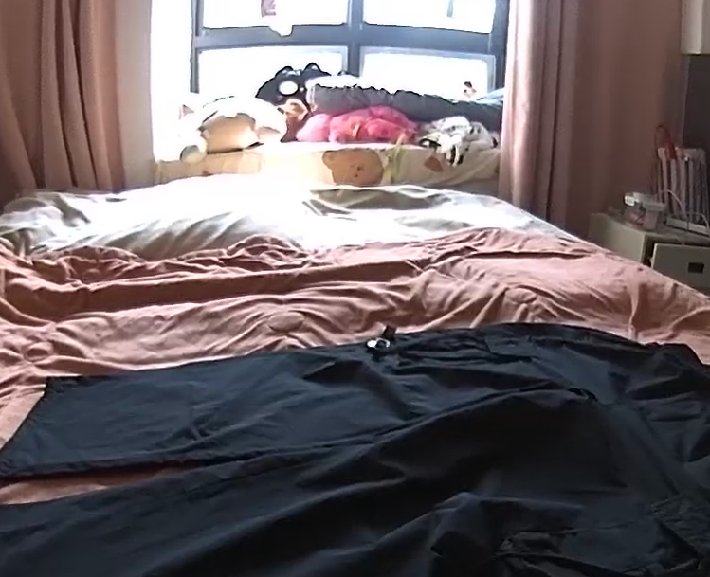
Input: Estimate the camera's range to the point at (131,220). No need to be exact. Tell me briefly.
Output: From the viewpoint of this photo, the point at (131,220) is 131 centimetres away.
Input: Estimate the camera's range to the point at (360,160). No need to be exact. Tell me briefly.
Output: From the viewpoint of this photo, the point at (360,160) is 191 centimetres away.
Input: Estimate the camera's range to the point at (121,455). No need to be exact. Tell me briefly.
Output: From the viewpoint of this photo, the point at (121,455) is 53 centimetres away.
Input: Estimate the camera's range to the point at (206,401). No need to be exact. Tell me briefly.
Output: From the viewpoint of this photo, the point at (206,401) is 64 centimetres away.
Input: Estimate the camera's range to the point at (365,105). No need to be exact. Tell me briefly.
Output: From the viewpoint of this photo, the point at (365,105) is 205 centimetres away.
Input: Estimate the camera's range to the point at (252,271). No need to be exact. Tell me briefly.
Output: From the viewpoint of this photo, the point at (252,271) is 110 centimetres away.
